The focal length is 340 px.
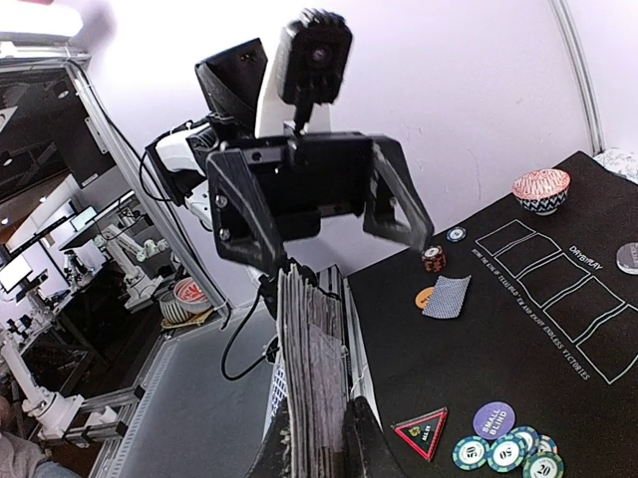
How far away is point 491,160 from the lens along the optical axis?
2.194 ft

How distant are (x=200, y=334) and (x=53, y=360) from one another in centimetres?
303.6

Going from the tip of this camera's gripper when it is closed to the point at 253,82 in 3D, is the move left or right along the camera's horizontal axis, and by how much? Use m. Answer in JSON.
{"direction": "left", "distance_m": 0.053}

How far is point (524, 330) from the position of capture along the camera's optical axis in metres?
0.372

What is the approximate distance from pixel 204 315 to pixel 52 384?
9.696 ft

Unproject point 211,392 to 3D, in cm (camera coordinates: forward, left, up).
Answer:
(57.3, 20.6, -29.4)

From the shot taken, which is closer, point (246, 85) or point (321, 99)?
point (321, 99)

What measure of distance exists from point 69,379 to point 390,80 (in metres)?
3.542

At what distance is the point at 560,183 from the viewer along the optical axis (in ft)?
1.637

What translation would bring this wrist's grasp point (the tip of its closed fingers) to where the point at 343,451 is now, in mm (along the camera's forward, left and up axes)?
(-28, -4, 4)

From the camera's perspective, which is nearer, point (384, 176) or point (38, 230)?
point (384, 176)

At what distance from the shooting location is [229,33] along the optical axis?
56.2cm

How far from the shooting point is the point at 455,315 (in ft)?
1.503

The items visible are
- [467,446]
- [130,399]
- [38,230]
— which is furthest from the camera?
[38,230]

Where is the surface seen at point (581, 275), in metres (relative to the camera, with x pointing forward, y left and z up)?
(0.381, -0.369, -0.054)

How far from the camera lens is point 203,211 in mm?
524

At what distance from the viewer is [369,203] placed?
22.8 cm

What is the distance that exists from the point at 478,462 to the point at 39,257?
420.2 centimetres

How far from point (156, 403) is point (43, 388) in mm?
397

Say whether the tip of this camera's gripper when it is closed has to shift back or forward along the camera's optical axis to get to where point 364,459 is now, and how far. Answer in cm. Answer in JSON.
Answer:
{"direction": "back", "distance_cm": 3.3}

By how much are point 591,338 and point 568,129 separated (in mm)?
565

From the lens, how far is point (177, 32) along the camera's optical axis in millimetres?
556

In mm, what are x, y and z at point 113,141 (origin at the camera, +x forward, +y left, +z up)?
(638, 462, 212)

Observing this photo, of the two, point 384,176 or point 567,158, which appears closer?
point 384,176

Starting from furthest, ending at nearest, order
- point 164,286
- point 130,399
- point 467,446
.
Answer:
point 164,286, point 130,399, point 467,446

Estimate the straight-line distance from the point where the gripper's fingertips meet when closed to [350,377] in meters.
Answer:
0.400

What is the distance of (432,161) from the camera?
67.4 cm
